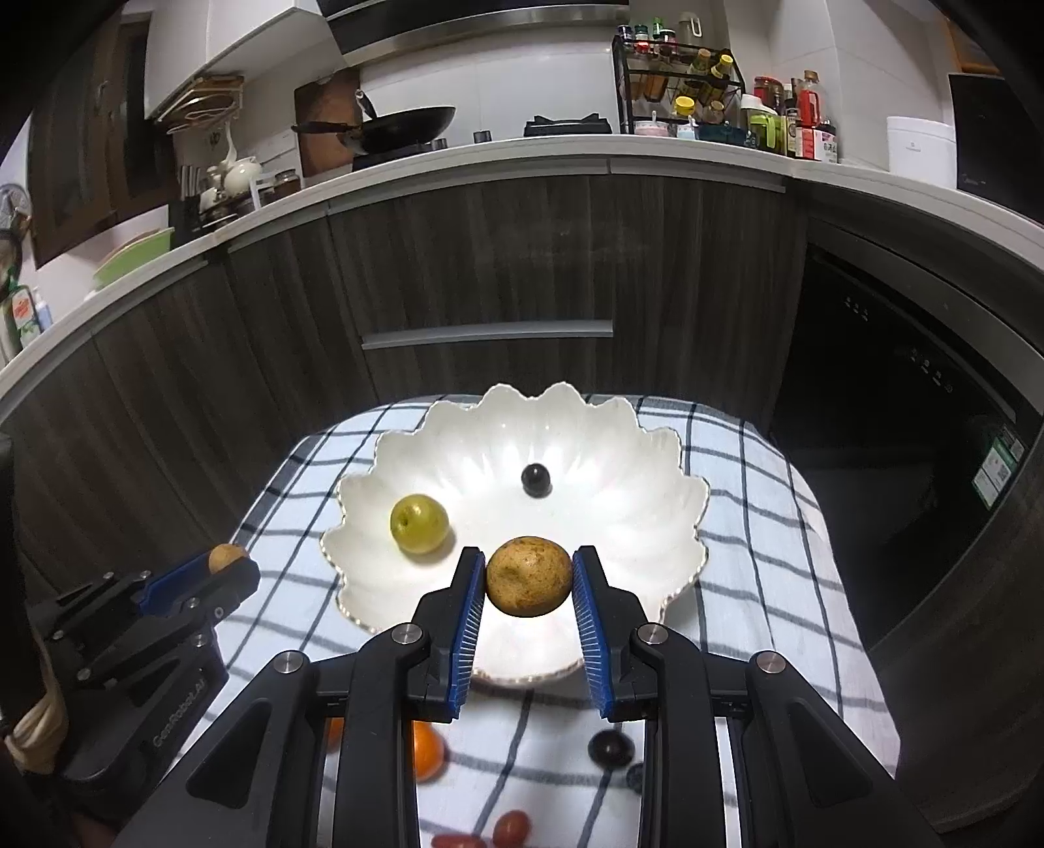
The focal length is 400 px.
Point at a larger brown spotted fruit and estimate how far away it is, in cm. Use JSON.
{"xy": [530, 576], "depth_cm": 10.6}
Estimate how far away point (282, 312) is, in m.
0.849
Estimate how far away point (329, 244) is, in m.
0.733
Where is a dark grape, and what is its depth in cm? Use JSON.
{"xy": [536, 480], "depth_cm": 35.5}
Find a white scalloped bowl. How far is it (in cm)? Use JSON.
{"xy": [620, 516], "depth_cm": 33.1}
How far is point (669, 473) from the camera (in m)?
0.307
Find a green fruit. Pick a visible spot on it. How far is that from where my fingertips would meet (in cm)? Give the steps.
Where the fingertips would meet: at (531, 561), depth ≈ 12.9 cm
Green fruit: at (419, 524), depth ≈ 29.9 cm
Forward = object depth − fingertip depth = 29.9 − 12.9 = 17.0 cm
Right of the fingertips ≈ -8.4 cm
Down from the fingertips ≈ 2.1 cm
Total distance = √(forward² + right² + down²) = √(17.0² + (-8.4)² + 2.1²) = 19.1 cm
